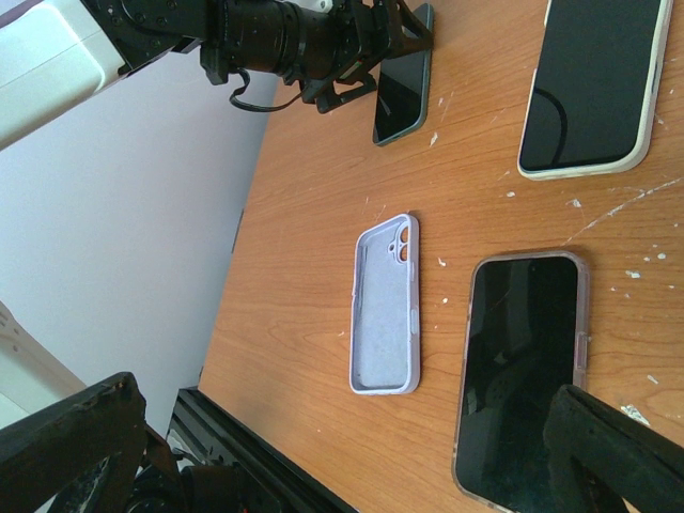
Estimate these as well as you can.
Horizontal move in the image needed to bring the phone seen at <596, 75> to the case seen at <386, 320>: left.
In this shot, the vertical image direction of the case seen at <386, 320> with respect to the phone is down.
